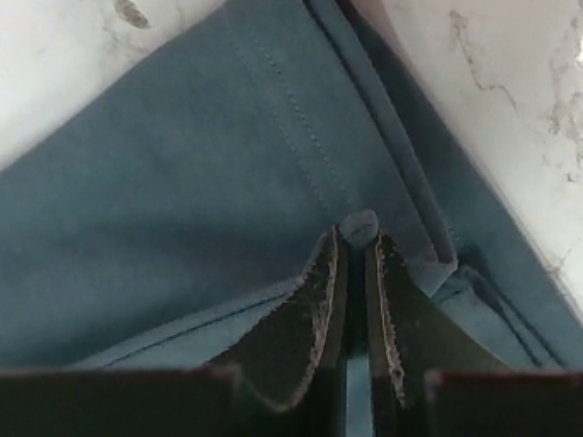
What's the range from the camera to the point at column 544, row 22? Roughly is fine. 0.15 m
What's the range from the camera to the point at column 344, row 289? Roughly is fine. 0.12 m
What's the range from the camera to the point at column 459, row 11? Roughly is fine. 0.16 m
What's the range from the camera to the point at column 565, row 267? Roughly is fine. 0.17 m
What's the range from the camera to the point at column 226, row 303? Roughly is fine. 0.20 m
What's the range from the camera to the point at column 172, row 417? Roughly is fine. 0.03 m
